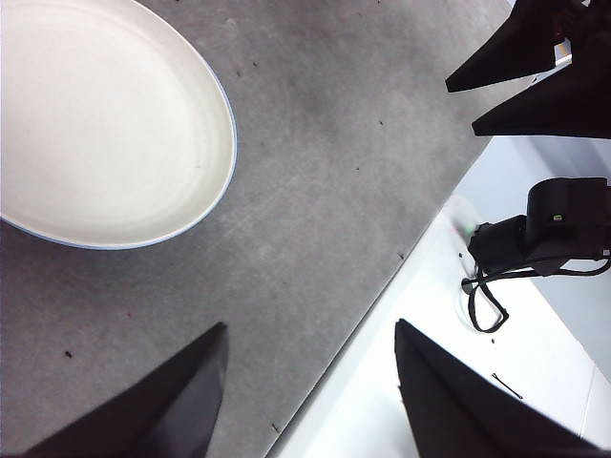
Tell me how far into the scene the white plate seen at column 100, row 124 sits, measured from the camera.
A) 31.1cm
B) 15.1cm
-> A
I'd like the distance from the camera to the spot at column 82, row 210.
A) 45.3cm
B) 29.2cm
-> B
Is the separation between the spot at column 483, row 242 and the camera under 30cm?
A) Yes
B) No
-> B
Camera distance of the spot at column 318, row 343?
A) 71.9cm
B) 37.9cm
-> B
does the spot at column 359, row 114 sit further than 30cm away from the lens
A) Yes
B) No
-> A
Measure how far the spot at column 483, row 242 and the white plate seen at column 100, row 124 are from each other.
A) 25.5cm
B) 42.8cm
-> B
